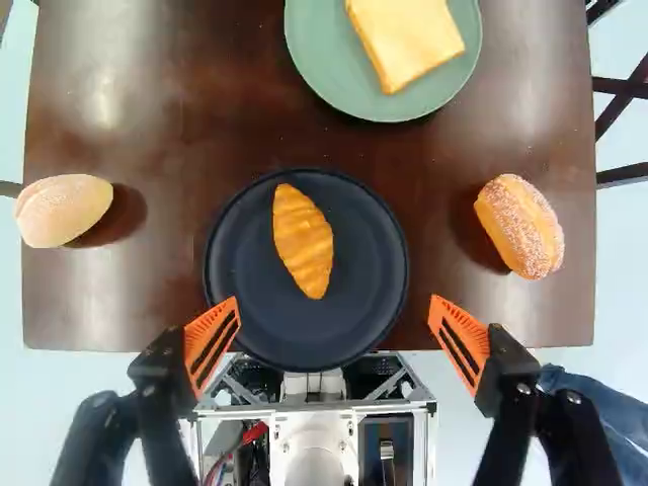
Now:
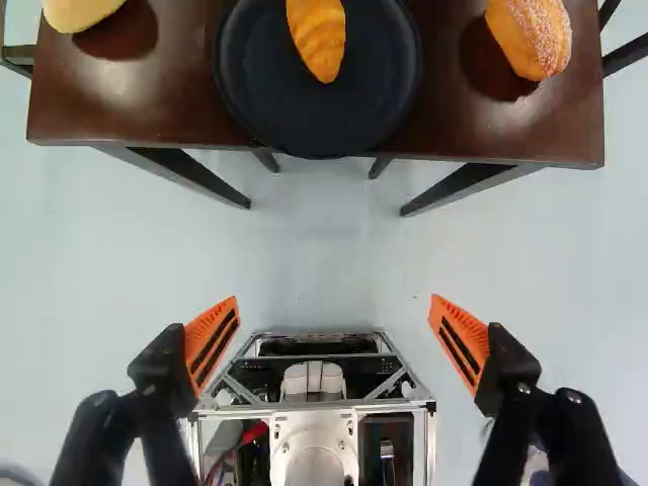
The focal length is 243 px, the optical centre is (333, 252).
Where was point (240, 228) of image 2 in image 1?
hidden
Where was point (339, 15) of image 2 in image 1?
[326, 245]
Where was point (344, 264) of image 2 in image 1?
hidden
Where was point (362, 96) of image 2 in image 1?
[352, 298]
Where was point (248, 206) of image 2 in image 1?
hidden
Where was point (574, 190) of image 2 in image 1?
hidden
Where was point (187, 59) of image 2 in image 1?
[177, 266]
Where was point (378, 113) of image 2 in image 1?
[368, 316]
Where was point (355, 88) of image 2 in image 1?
[345, 290]
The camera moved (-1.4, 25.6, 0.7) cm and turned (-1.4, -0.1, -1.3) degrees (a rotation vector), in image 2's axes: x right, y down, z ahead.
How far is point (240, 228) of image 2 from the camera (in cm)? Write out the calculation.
Same point in image 1: hidden, so can't triangulate
Depth: about 101.5 cm
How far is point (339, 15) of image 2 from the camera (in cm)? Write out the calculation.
Same point in image 1: (326, 245)
Lens distortion: small
Corrected for the turn = (326, 245) rotated by (1.4, 0.1, 1.3) degrees = (327, 239)
Parallax in y = 239 - 15 = 224 px
Pixels from centre = 239 - 252 = -13 px
Depth = (focal length * move down - pixels from centre * move ahead) / parallax = (243 * 25.6 - (-13) * 0.7) / 224 = (6220.8 - (-9.1)) / 224 = 6229.9 / 224 = 27.8 cm
